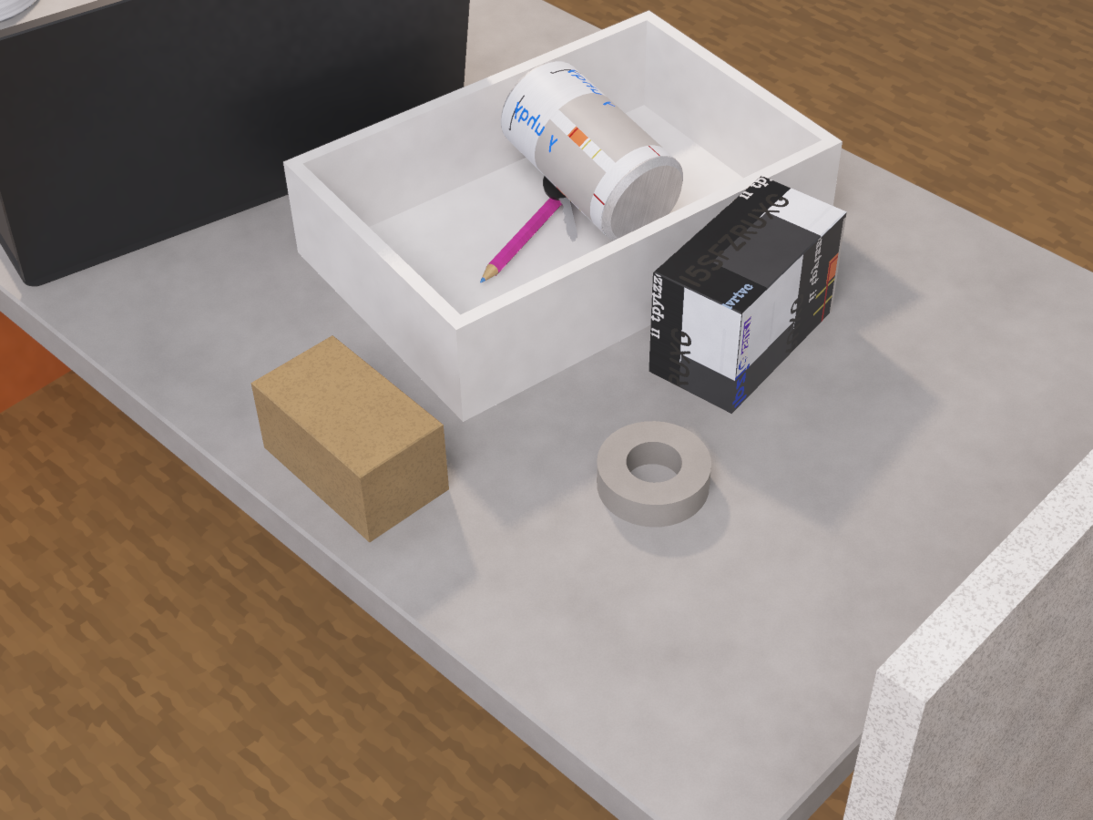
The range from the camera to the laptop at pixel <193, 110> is 101 centimeters.
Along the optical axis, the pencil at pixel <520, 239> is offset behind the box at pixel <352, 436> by 19 centimeters.
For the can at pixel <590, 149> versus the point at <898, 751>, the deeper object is the can at pixel <590, 149>.
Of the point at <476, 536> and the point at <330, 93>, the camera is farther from the point at <330, 93>.
